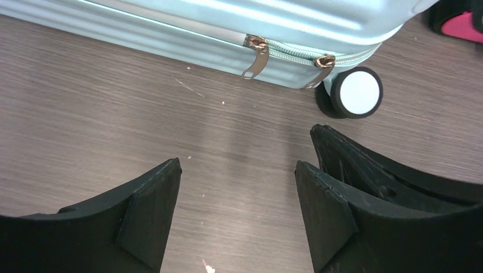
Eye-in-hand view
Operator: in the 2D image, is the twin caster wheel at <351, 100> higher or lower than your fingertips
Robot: The twin caster wheel at <351, 100> is higher in the 2D image.
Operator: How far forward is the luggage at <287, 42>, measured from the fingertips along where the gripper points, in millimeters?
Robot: Estimated 71 mm.
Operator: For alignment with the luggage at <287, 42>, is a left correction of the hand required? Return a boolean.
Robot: False
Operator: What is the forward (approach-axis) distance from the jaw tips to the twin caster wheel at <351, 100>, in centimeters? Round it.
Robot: About 11 cm.
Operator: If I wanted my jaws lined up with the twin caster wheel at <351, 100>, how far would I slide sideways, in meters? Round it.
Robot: Best guess: 0.12 m right.
